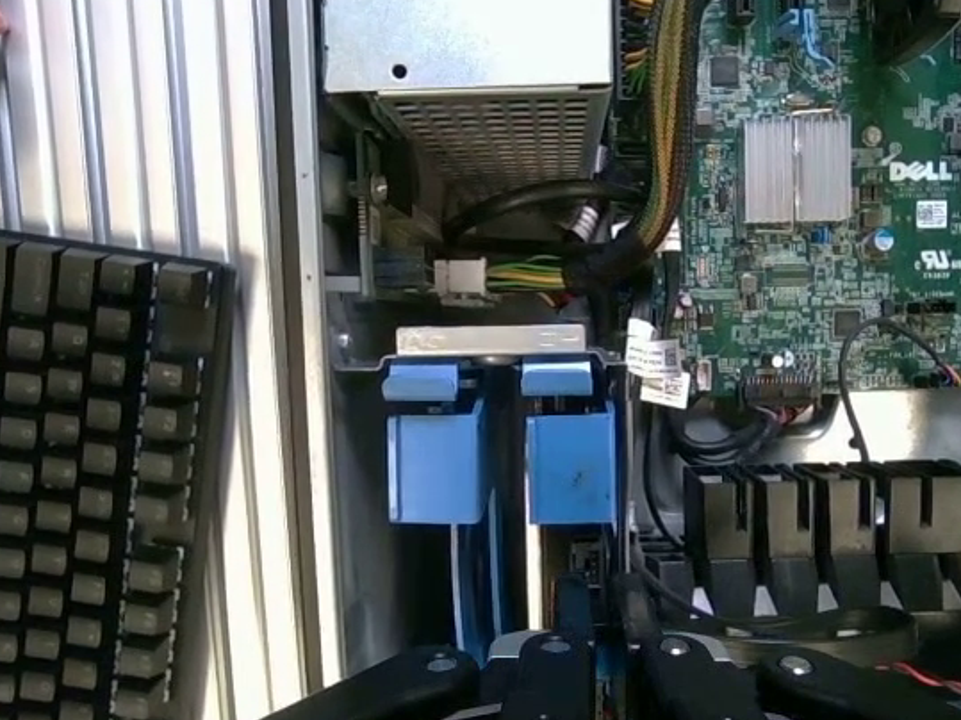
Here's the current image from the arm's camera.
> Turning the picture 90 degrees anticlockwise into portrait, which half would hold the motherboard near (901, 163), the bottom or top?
Top
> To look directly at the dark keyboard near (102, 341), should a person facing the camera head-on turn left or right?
Right
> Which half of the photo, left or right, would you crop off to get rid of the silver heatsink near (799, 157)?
Right
